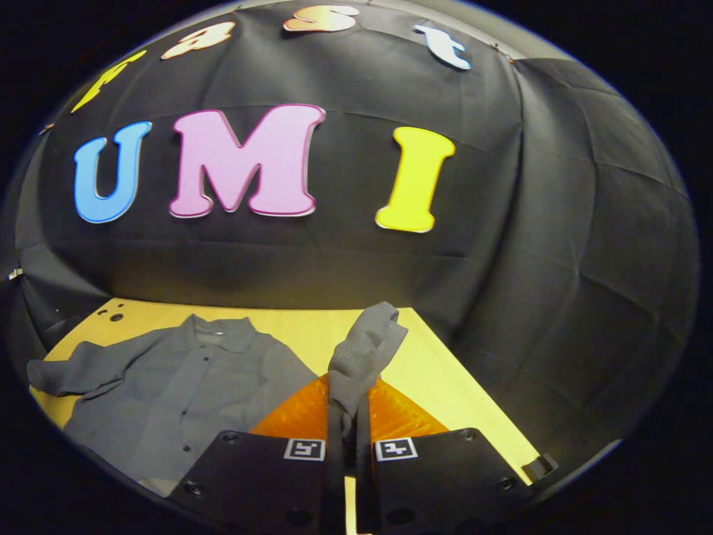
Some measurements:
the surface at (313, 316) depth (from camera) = 68.9 centimeters
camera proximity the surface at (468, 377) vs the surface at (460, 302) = the surface at (468, 377)
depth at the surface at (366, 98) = 45.2 centimeters
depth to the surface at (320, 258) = 63.3 centimeters
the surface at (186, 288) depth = 59.3 centimeters
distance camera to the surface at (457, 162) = 57.3 centimeters
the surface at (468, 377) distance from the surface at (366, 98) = 78.0 centimeters
